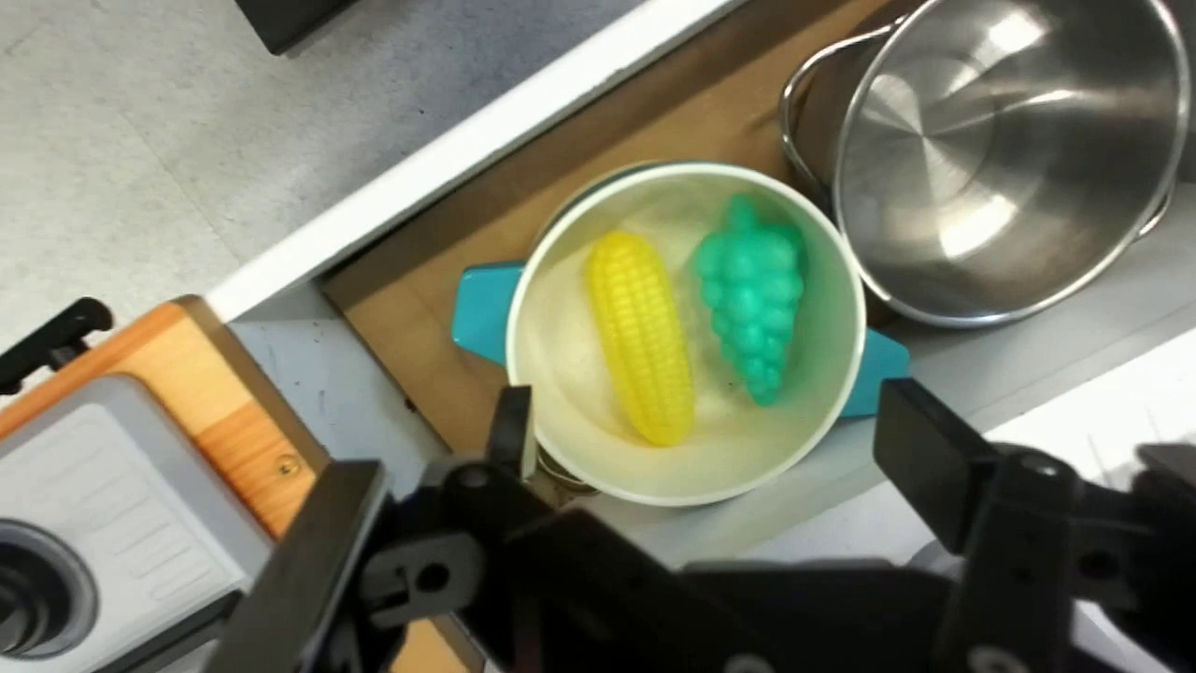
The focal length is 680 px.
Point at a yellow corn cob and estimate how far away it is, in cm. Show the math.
Position in the image: (633, 305)
Opposite edges: (614, 232), (670, 444)
Size in the image = √((670 - 614)² + (444 - 232)²) = 219 px
Physical size ≈ 8.8 cm
Depth = focal length · physical size / size in the image = 680 · 8.8 / 219 = 27.3 cm
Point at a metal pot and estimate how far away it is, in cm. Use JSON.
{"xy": [986, 134], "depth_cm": 26.2}
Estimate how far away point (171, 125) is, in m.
0.724
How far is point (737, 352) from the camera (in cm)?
25.9
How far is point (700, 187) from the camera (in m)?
0.236
